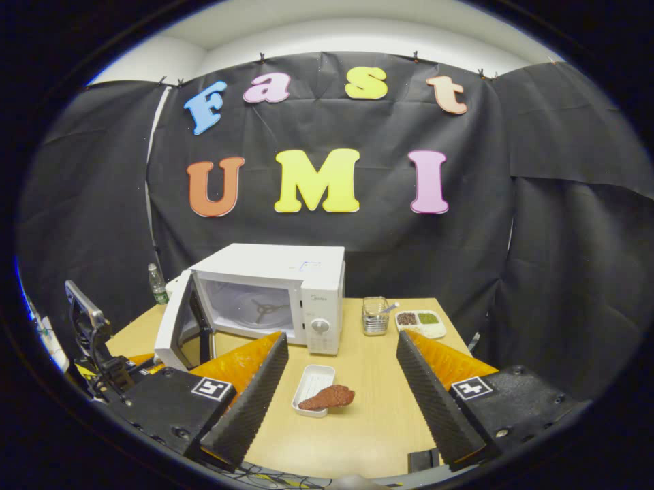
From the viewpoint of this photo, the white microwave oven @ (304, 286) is 45.7 cm away.
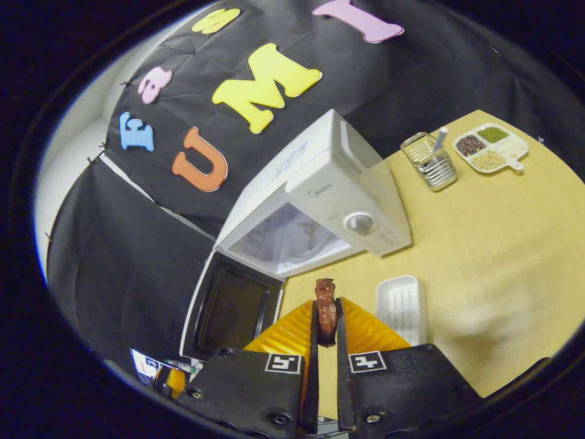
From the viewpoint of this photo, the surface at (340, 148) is 25.8 cm away.
